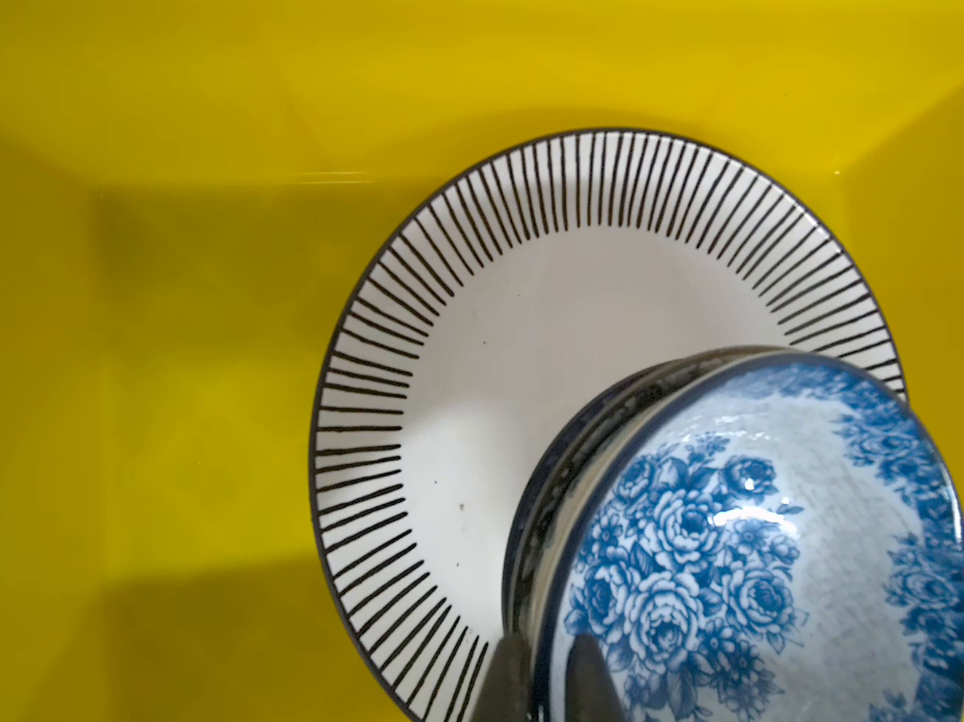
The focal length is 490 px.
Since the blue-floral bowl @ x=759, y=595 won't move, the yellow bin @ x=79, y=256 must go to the right in the image to meet it.
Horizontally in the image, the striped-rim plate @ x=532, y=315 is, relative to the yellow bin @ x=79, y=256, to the right.
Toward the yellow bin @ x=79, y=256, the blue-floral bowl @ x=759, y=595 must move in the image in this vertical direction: up.
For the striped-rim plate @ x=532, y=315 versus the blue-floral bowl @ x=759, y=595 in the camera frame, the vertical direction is up.
